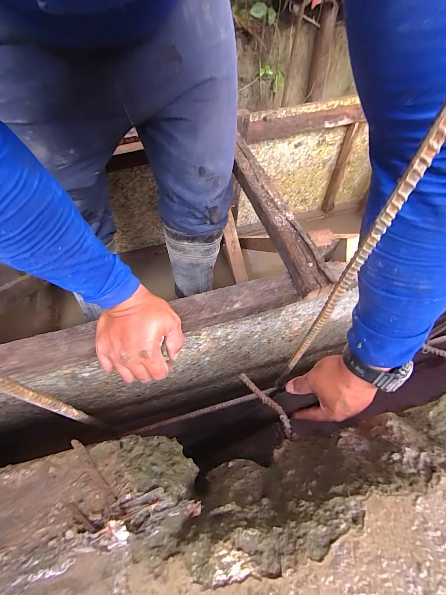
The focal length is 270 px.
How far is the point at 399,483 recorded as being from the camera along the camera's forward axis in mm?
247

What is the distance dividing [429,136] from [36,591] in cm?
40.6

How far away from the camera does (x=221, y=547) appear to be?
22.4 cm

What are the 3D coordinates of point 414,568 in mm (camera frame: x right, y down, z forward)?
(149, 211, 208)

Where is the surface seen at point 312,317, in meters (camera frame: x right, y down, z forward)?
(0.172, 0.039, 0.513)

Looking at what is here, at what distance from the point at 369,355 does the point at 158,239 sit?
2.960 feet

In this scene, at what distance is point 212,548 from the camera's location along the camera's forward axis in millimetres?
224

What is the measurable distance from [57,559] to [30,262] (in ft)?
0.887

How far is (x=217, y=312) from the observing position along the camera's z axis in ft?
1.358

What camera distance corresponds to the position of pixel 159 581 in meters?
0.211

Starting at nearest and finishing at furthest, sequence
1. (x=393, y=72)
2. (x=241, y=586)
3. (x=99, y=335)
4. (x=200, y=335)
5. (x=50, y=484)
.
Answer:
(x=393, y=72) < (x=241, y=586) < (x=50, y=484) < (x=99, y=335) < (x=200, y=335)

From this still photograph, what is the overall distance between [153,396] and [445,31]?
661 millimetres

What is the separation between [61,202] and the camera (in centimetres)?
29.0

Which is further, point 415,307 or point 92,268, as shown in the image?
point 92,268

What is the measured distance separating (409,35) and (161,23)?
376mm

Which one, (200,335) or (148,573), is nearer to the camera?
(148,573)

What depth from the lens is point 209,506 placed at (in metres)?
0.270

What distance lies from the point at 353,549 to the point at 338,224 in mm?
1118

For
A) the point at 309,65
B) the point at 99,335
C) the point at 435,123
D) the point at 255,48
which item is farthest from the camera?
the point at 309,65

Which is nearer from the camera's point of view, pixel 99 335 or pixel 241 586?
pixel 241 586

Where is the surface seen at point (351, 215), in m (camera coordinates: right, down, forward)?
(0.547, -0.347, 1.133)

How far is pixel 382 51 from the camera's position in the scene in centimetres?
15.1

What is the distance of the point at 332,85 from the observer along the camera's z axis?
2.992ft
